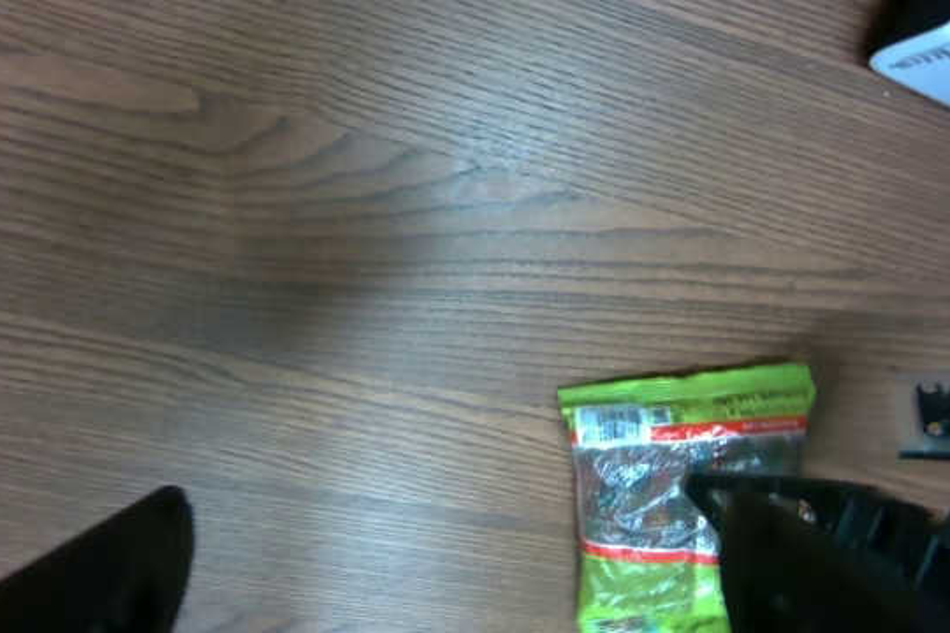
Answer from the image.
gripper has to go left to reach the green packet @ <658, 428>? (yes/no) No
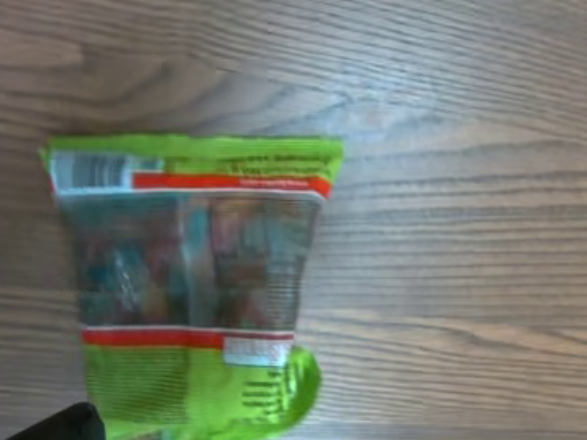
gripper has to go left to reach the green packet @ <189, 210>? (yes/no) Yes
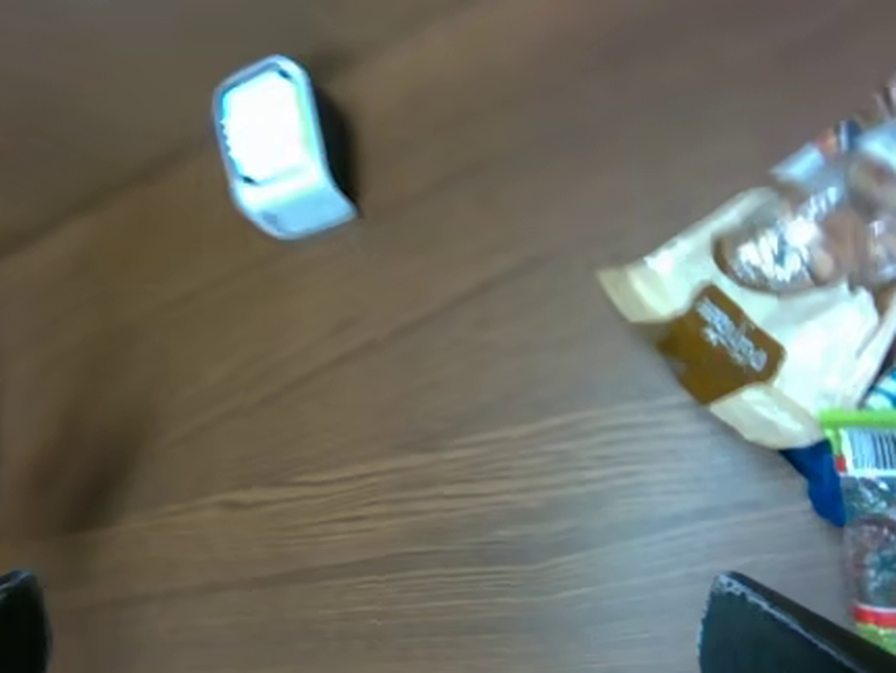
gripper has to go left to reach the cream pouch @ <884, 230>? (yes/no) No
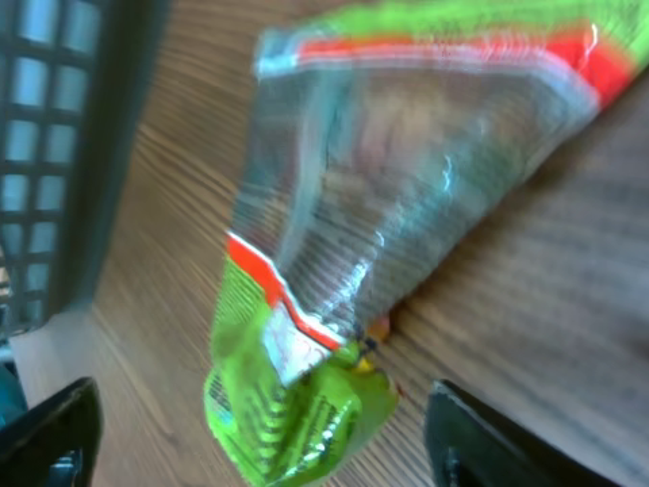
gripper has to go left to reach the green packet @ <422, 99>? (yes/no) No
